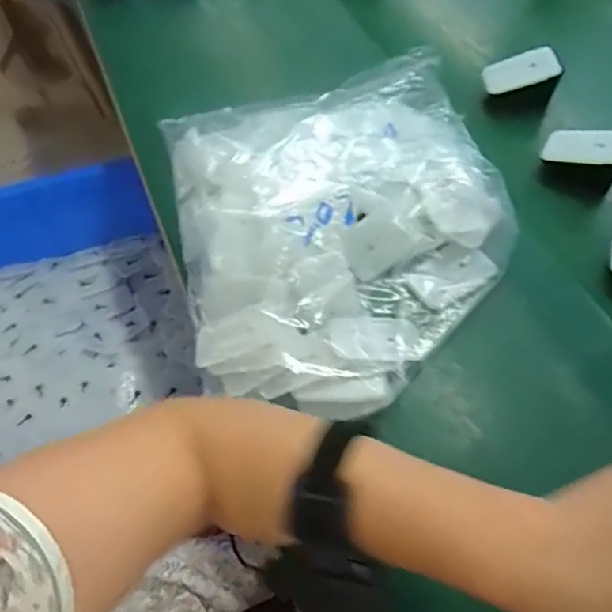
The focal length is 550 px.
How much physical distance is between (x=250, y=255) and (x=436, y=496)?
0.757 feet

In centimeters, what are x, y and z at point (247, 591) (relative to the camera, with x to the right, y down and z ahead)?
(-4.9, 24.2, 46.4)

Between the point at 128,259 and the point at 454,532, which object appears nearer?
the point at 454,532

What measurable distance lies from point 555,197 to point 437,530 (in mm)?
362

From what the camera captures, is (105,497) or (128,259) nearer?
(105,497)

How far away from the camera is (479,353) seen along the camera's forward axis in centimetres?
42.1

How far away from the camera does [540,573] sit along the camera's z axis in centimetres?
24.1

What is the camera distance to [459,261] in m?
0.449

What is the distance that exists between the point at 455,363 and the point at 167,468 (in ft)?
0.756

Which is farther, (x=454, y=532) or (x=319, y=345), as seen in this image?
(x=319, y=345)

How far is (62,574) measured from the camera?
0.212 metres

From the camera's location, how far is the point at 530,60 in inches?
20.85

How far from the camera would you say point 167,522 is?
0.946 feet

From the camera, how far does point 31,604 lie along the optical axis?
0.198m

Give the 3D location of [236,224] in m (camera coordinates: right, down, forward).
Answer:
(-0.056, -0.065, 0.437)

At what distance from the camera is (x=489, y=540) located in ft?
0.839

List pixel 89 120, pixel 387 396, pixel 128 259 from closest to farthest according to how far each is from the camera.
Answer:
pixel 387 396
pixel 128 259
pixel 89 120

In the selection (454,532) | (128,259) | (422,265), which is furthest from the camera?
(128,259)

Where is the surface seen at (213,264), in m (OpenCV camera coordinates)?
(-0.075, -0.034, 0.444)

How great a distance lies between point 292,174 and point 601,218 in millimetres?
279

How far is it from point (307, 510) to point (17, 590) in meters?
0.133

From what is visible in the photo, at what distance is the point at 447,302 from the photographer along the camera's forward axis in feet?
1.432

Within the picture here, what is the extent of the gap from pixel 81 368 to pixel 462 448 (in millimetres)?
495
